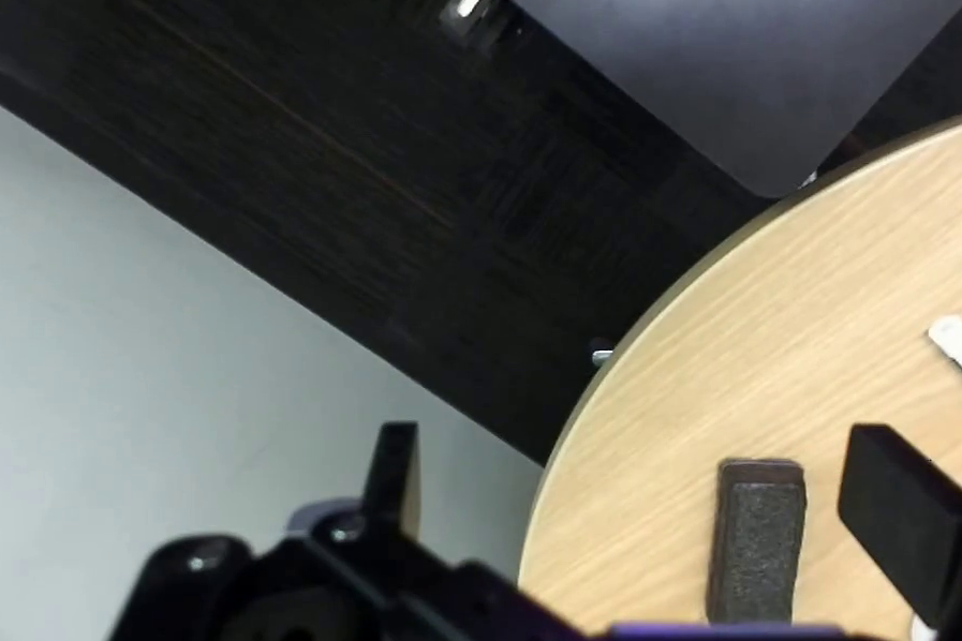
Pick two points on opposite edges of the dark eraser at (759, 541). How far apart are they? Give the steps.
Physical span ≈ 5.3 cm
Endpoints: (712, 537), (801, 546)
Span in pixels = √((801 − 712)² + (546 − 537)²) = 89 px
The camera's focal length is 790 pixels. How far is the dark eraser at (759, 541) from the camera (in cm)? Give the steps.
Distance = focal length × physical span ÷ span in pixels = 790 × 5.3 ÷ 89 = 47.0 cm
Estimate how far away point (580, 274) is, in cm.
124.1
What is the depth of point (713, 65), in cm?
41.7
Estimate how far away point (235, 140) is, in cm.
122.2
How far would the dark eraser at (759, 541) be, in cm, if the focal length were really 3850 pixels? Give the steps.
Distance = focal length × physical span ÷ span in pixels = 3850 × 5.3 ÷ 89 = 229.3 cm
